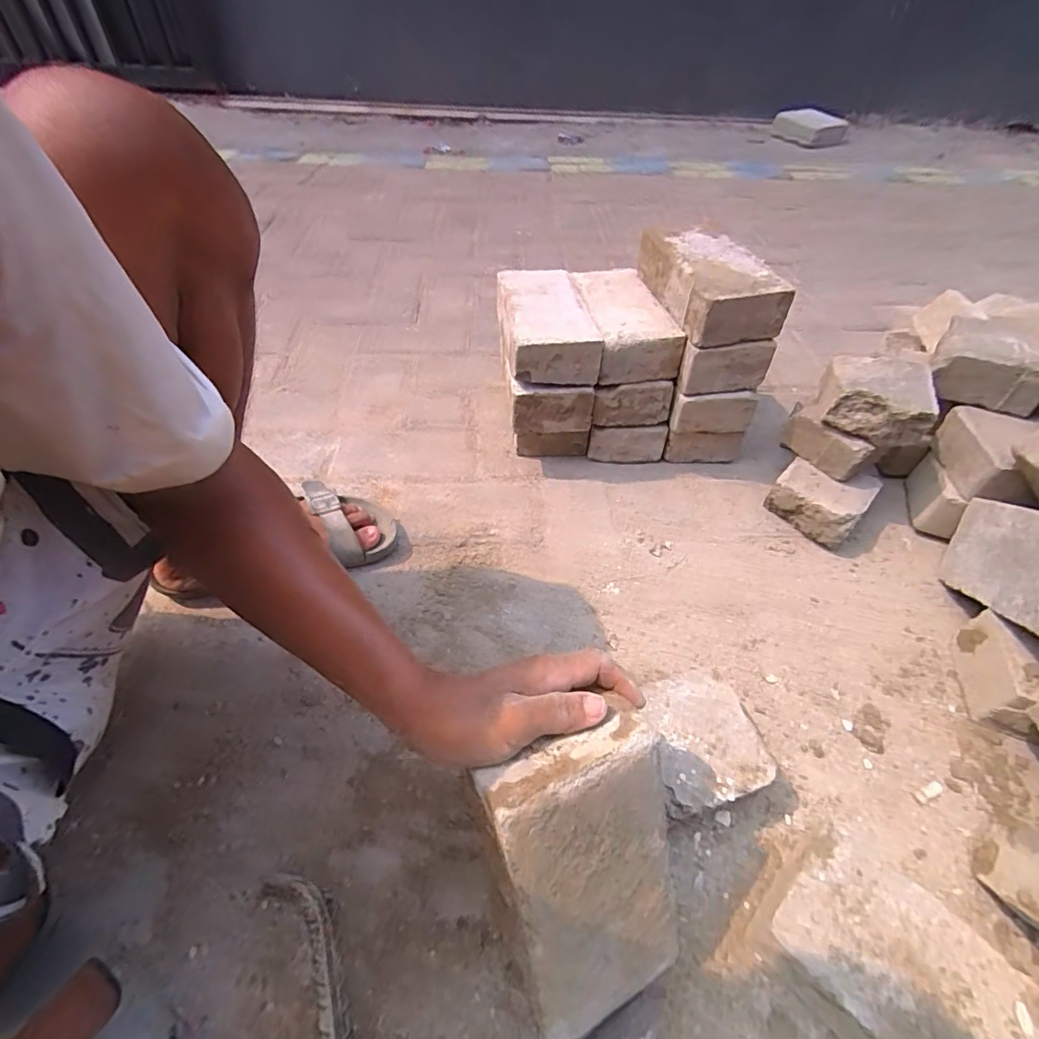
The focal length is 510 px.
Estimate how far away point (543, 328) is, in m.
0.647
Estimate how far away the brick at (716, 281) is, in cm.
64.3
